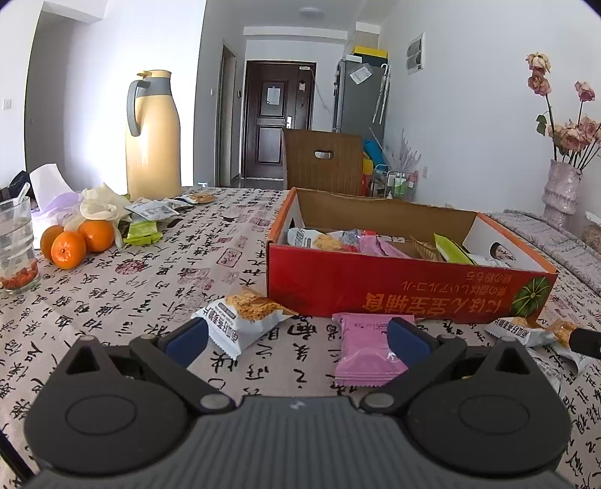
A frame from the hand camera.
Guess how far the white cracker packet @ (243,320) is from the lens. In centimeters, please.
~20.4 cm.
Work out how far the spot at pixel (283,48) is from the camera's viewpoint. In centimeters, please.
~378.8 cm.
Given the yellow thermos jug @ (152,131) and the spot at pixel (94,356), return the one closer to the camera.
The spot at pixel (94,356).
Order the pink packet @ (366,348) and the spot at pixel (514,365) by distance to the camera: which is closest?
The spot at pixel (514,365).
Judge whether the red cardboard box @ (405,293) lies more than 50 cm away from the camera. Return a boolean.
False
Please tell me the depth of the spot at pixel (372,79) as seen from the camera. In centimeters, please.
~260.6 cm.
